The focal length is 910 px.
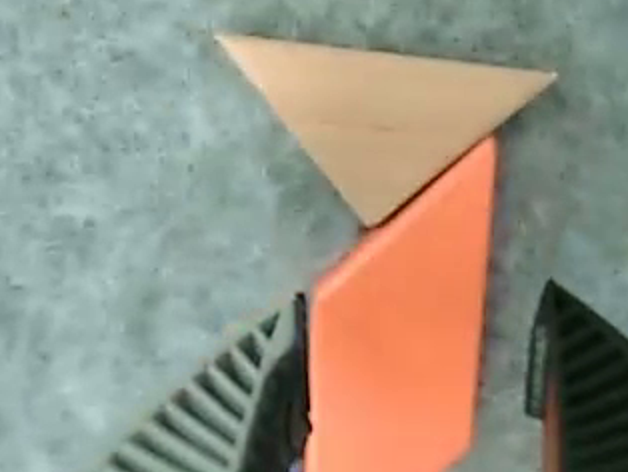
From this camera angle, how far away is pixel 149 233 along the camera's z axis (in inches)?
5.25

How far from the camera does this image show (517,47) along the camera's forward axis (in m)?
0.13

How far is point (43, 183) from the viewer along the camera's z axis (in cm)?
13.2

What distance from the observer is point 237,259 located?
134 mm

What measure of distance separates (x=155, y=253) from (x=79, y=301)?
0.043 feet

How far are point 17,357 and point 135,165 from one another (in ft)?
0.11

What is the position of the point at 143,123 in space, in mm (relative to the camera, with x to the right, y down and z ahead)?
(-24, -16, 131)

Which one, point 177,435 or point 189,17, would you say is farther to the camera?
point 189,17

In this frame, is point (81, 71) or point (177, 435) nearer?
point (177, 435)

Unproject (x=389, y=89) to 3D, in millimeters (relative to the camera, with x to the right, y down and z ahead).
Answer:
(10, -20, 124)

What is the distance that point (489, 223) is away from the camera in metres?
0.13

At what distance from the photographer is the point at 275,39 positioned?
0.421ft

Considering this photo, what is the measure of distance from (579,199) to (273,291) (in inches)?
1.86

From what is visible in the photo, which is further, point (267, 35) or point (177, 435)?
point (267, 35)

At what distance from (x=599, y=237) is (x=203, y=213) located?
0.06m

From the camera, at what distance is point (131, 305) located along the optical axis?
0.445 feet

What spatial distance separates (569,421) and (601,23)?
60mm

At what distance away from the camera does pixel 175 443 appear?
96mm

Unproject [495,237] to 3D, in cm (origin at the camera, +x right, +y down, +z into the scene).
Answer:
(2.7, 0.0, 13.4)

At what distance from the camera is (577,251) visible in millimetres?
133
